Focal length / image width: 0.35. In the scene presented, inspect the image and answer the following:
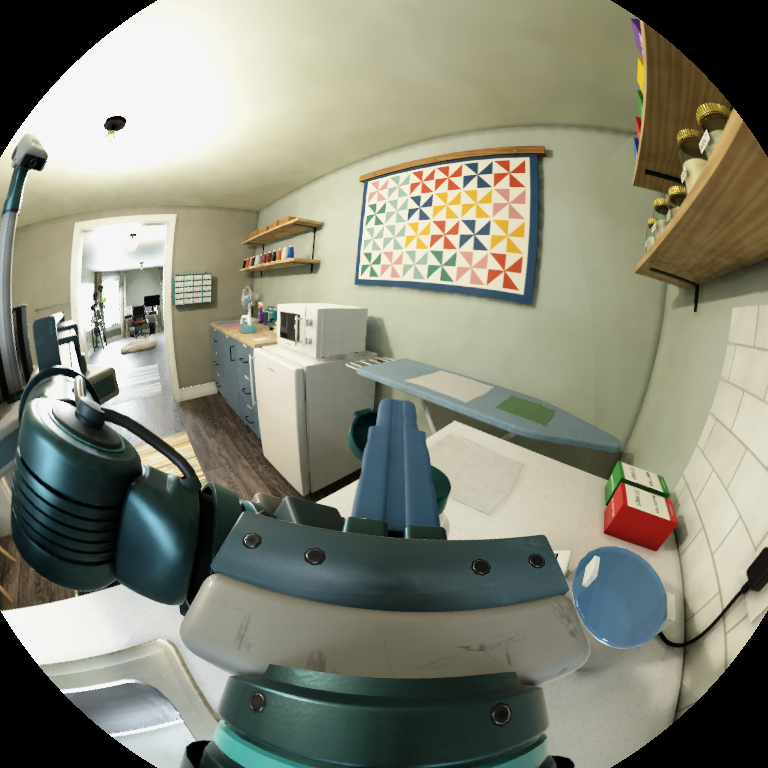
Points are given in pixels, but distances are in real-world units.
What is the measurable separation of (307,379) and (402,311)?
0.651 meters

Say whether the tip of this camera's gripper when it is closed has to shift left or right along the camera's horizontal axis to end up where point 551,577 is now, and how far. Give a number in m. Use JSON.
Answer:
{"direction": "right", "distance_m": 0.031}

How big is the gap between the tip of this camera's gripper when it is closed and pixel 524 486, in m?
0.419

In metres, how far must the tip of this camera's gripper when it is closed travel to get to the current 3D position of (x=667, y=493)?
0.570

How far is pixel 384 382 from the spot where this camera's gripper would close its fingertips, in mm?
927

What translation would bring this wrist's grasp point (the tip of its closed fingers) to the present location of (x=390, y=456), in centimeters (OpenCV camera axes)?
(-0.5, 1.2, -6.0)

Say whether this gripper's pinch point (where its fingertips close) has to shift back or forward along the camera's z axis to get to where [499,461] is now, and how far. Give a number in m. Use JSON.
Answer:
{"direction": "forward", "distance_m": 0.354}

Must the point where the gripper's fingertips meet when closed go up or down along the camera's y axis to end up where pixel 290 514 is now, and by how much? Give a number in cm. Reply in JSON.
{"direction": "down", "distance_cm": 4.6}

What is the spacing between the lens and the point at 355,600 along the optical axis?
40 millimetres

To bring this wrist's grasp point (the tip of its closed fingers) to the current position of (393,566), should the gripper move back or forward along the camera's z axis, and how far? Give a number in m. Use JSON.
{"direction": "back", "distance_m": 0.119}

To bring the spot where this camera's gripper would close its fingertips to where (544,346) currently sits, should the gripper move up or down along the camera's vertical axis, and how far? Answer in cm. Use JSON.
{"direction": "up", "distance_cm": 17.9}

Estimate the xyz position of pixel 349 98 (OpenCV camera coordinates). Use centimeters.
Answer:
(-16.0, -132.0, 72.8)

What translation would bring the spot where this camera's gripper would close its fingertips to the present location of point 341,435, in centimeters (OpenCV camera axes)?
(-26.5, 29.4, 142.4)

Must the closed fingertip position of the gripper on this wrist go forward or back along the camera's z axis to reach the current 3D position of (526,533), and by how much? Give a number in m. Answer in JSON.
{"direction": "forward", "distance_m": 0.162}

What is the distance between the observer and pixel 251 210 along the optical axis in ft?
7.996

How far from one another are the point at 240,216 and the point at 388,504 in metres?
3.448

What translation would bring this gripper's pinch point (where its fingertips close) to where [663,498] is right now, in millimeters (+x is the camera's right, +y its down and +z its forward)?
(496, 189, 94)

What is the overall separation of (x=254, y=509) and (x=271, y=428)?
5.286 ft

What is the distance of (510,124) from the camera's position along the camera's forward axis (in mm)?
759

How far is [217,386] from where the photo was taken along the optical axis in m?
2.536
